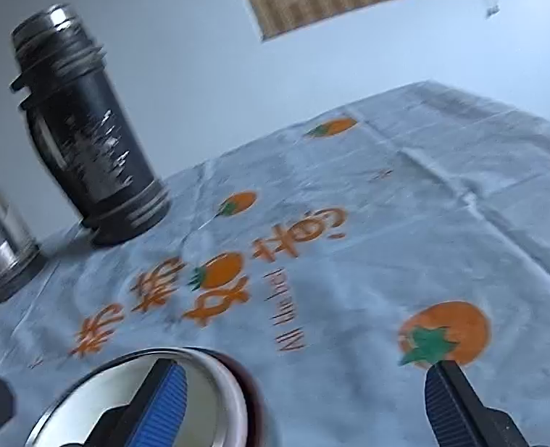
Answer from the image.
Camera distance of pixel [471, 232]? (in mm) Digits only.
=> 306
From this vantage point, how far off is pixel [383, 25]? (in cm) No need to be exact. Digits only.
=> 171
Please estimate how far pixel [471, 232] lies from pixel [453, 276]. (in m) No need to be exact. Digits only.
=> 0.05
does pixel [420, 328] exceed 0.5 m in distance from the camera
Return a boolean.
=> False
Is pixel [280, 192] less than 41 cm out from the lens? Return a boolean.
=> False
